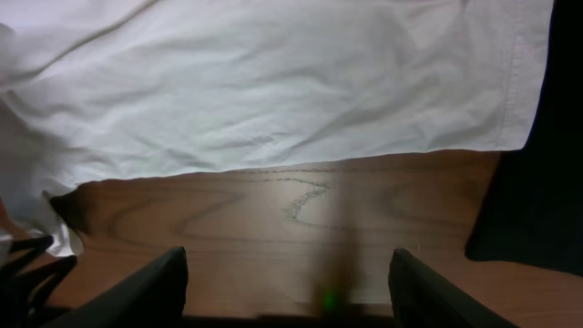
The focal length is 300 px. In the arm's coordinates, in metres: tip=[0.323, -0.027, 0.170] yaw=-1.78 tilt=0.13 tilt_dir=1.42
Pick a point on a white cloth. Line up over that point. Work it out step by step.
White cloth: pixel (170, 87)
Where the gripper would land: (316, 115)
Gap right in the picture ≈ -0.133 m
Gap up in the picture ≈ 0.021 m
Picture right, in the arm's axes = (cos(yaw), sin(yaw)) = (cos(-1.78), sin(-1.78)) = (-0.208, -0.978)
Picture up, in the arm's axes = (-sin(yaw), cos(yaw)) = (0.978, -0.208)
Move = gap right × picture right + gap up × picture up = -0.133 × (-0.208, -0.978) + 0.021 × (0.978, -0.208) = (0.048, 0.126) m
Goal = tip + move = (0.323, -0.027) + (0.048, 0.126) = (0.371, 0.099) m
Length of the move = √(0.048² + 0.126²) = 0.135 m
Already lined up (within 0.02 m)? 0.135 ≥ 0.02, so no
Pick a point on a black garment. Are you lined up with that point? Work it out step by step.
Black garment: pixel (529, 227)
Where the gripper would land: (316, 115)
Gap right in the picture ≈ 0.199 m
Gap up in the picture ≈ -0.095 m
Picture right, in the arm's axes = (cos(yaw), sin(yaw)) = (cos(-1.78), sin(-1.78)) = (-0.208, -0.978)
Picture up, in the arm's axes = (-sin(yaw), cos(yaw)) = (0.978, -0.208)
Move = gap right × picture right + gap up × picture up = 0.199 × (-0.208, -0.978) + (-0.095) × (0.978, -0.208) = (-0.134, -0.175) m
Goal = tip + move = (0.323, -0.027) + (-0.134, -0.175) = (0.189, -0.202) m
Length of the move = √((-0.134)² + (-0.175)²) = 0.220 m
Lined up (within 0.02 m)? 0.220 ≥ 0.02, so no
